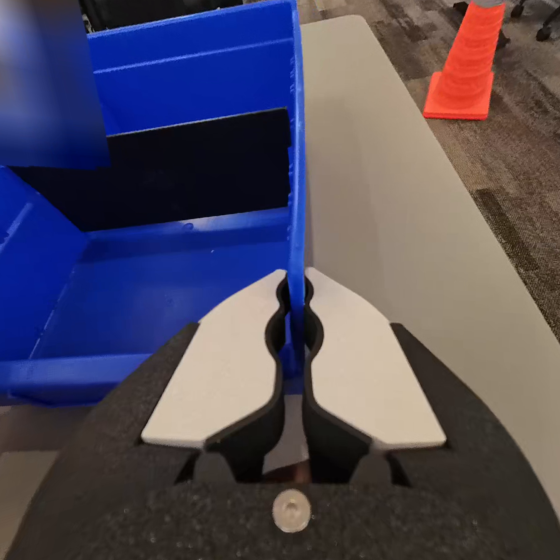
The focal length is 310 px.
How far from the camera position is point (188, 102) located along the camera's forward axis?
31.0 centimetres

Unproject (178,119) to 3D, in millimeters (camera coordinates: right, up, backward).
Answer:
(-99, 157, -322)

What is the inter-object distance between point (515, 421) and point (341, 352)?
0.13 metres

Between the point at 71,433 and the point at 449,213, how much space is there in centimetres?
29.0

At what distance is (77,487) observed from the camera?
0.183ft

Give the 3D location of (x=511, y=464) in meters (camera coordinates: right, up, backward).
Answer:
(0.045, -0.035, -0.055)

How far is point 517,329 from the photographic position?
0.559ft

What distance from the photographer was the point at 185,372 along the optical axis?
78mm

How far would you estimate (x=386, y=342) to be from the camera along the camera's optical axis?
86 millimetres

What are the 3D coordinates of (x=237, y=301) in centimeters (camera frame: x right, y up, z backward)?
(-1.4, -0.7, -10.5)

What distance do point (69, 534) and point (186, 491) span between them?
0.063 ft

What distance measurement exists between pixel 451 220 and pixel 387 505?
227mm

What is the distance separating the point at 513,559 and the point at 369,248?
0.651ft

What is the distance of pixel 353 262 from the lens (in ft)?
0.72

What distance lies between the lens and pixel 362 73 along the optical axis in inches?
15.31

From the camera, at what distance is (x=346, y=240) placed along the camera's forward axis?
23.5 cm

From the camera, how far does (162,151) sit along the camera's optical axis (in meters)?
0.21
